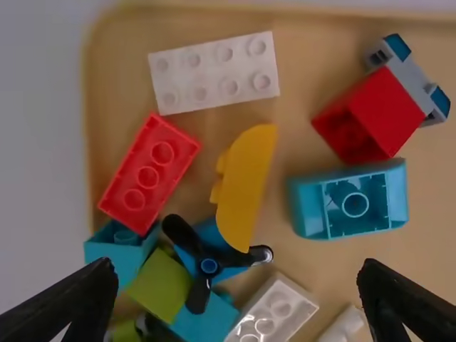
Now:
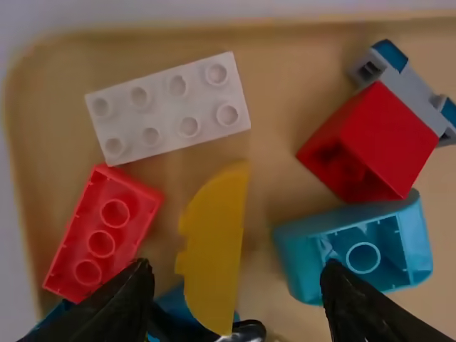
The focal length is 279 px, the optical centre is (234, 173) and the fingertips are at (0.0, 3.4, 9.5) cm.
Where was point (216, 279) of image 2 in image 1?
[242, 208]
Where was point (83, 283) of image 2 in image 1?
[129, 208]
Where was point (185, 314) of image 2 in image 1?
[212, 238]
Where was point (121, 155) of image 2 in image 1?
[173, 107]
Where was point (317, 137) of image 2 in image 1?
[330, 107]
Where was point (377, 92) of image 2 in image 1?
[383, 75]
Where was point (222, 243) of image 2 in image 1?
[250, 181]
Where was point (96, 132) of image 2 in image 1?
[153, 86]
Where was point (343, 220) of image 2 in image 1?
[343, 174]
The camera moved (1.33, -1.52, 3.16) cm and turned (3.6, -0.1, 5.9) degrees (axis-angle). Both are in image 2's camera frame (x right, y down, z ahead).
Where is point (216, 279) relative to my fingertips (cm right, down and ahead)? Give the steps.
Same point in image 1: (242, 208)
Lens distortion: small
Corrected for the turn = (242, 208) rotated by (-3.6, 0.1, -5.9) degrees = (247, 225)
Disparity in y = 225 − 279 = -54 px
Pixels from centre = 225 − 173 = 52 px
Depth = (focal length × move down − pixels from centre × move ahead) ÷ disparity = (279 × (-1.52) − 52 × 3.16) ÷ (-54) = (-424.08 − 164.32) ÷ (-54) = -588.4 ÷ (-54) = 10.9 cm
Right of the camera = (x − centre x) × depth ÷ focal length = (216 − 234) × 10.9 ÷ 279 = -0.7 cm
Down from the camera = (y − centre y) × depth ÷ focal length = (279 − 173) × 10.9 ÷ 279 = 4.1 cm
From the fingertips = (right, down, depth) − fingertips = (-0.7, 4.1, 10.9) − (0.0, 3.4, 9.5) = (-0.7, 0.7, 1.4) cm
Between the fingers? maybe
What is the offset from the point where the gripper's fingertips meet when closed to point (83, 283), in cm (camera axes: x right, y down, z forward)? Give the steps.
Same point in image 1: (129, 208)
Lens distortion: small
Corrected for the turn = (129, 208) rotated by (-3.6, 0.1, -5.9) degrees = (133, 237)
Disparity in x = 133 − 83 = 50 px
Pixels from centre = 133 − 234 = -101 px
Depth = (focal length × move right − pixels from centre × move ahead) ÷ disparity = (279 × 1.33 − (-101) × 3.16) ÷ 50 = (371.07 − (-319.16)) ÷ 50 = 690.23 ÷ 50 = 13.8 cm
Right of the camera = (x − centre x) × depth ÷ focal length = (83 − 234) × 13.8 ÷ 279 = -7.5 cm
Down from the camera = (y − centre y) × depth ÷ focal length = (283 − 173) × 13.8 ÷ 279 = 5.4 cm
From the fingertips = (right, down, depth) − fingertips = (-7.5, 5.4, 13.8) − (0.0, 3.4, 9.5) = (-7.5, 2.0, 4.3) cm
Between the fingers? no
